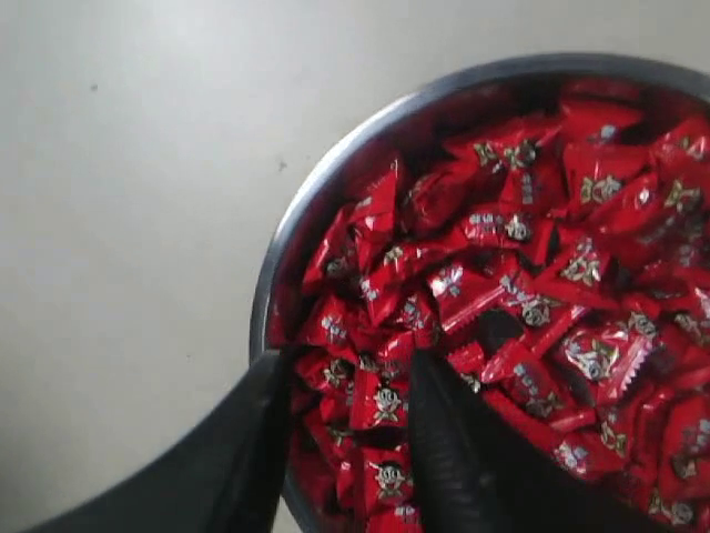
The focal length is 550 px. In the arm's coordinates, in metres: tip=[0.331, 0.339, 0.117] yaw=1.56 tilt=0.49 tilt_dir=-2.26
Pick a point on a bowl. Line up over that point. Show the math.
Bowl: at (462, 99)
Going straight down, the gripper lands at: (452, 309)
Gap right in the picture: about 0.002 m
Gap up in the picture: about 0.083 m
Picture right, in the arm's axes = (cos(yaw), sin(yaw)) = (cos(1.56), sin(1.56)) = (0.011, 1.000)
Picture up, in the arm's axes = (-sin(yaw), cos(yaw)) = (-1.000, 0.011)
Move = gap right * picture right + gap up * picture up = 0.002 * (0.011, 1.000) + 0.083 * (-1.000, 0.011) = (-0.083, 0.003) m
Target = tip + move = (0.331, 0.339) + (-0.083, 0.003) = (0.248, 0.342) m
Distance to move = sqrt((-0.083)^2 + 0.003^2) = 0.083 m
Lined up before the move (within 0.02 m)? 0.083 >= 0.02, so no
